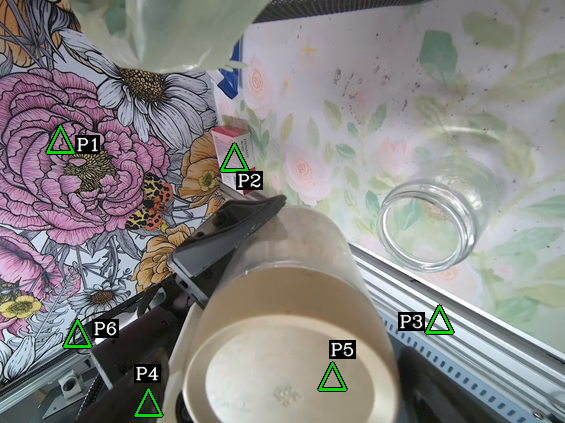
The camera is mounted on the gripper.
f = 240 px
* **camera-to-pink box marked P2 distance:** 53.1 cm.
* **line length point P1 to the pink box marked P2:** 33.9 cm.
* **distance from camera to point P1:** 47.5 cm.
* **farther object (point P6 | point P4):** Point P6.
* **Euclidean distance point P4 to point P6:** 74.5 cm.
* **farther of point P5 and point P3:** Point P3.
